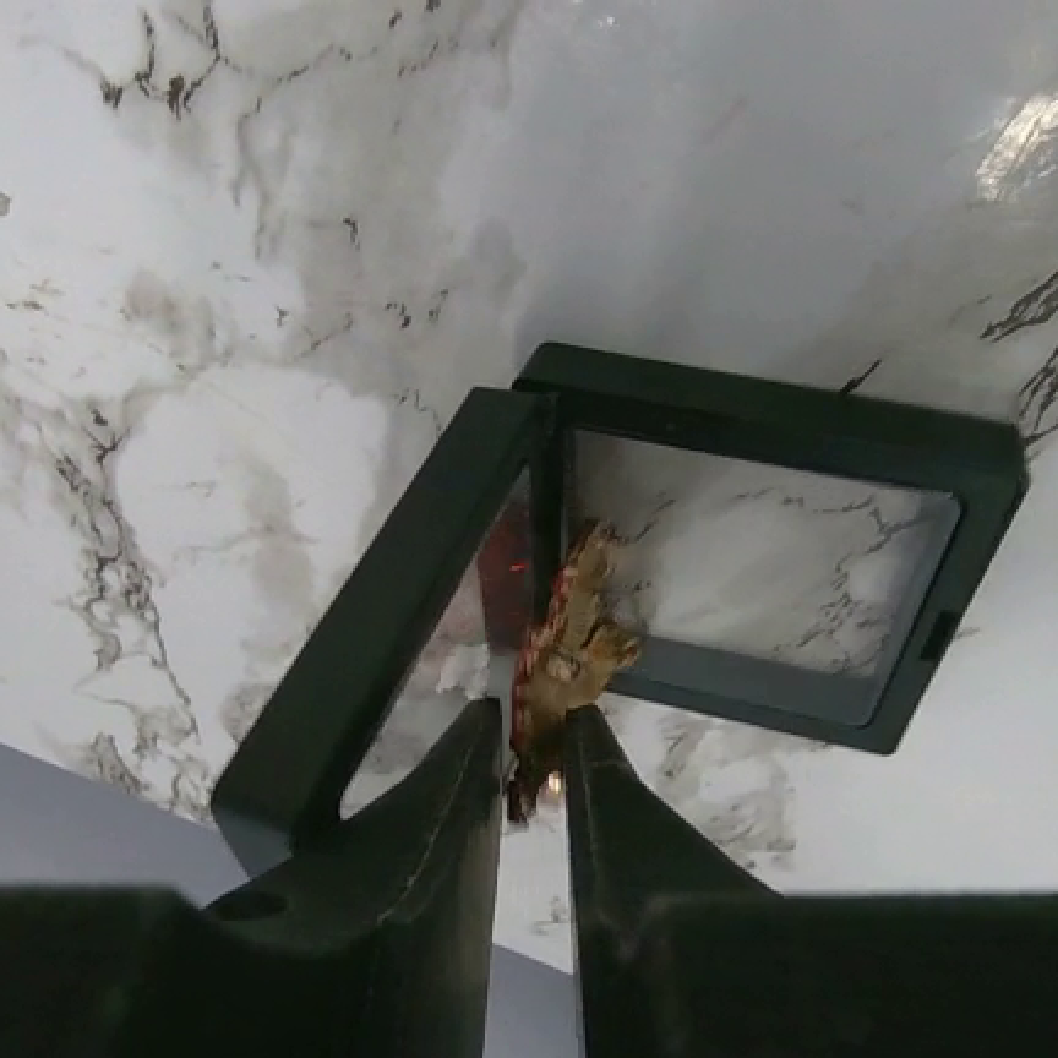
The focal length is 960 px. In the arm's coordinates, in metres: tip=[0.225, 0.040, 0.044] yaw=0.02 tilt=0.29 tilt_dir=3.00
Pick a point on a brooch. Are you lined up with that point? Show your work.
Brooch: pixel (574, 642)
Where the gripper would land: (543, 695)
Offset right in the picture ~ 0.003 m
Offset up in the picture ~ 0.003 m
Picture right, in the arm's axes = (cos(yaw), sin(yaw)) = (cos(0.02), sin(0.02)) = (1.000, 0.020)
Picture up, in the arm's axes = (-sin(yaw), cos(yaw)) = (-0.020, 1.000)
Move = offset right * picture right + offset up * picture up = 0.003 * (1.000, 0.020) + 0.003 * (-0.020, 1.000) = (0.003, 0.003) m
Target = tip + move = (0.225, 0.040) + (0.003, 0.003) = (0.228, 0.043) m
Distance to move = sqrt(0.003**2 + 0.003**2) = 0.004 m
Lined up (within 0.02 m)? 0.004 < 0.02, so yes
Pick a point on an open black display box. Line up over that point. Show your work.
Open black display box: pixel (765, 405)
Where the gripper would land: (543, 695)
Offset right in the picture ~ 0.026 m
Offset up in the picture ~ 0.044 m
Picture right, in the arm's axes = (cos(yaw), sin(yaw)) = (cos(0.02), sin(0.02)) = (1.000, 0.020)
Picture up, in the arm's axes = (-sin(yaw), cos(yaw)) = (-0.020, 1.000)
Move = offset right * picture right + offset up * picture up = 0.026 * (1.000, 0.020) + 0.044 * (-0.020, 1.000) = (0.025, 0.045) m
Target = tip + move = (0.225, 0.040) + (0.025, 0.045) = (0.250, 0.085) m
Distance to move = sqrt(0.025**2 + 0.045**2) = 0.051 m
Lined up already (within 0.02 m)? 0.051 >= 0.02, so no
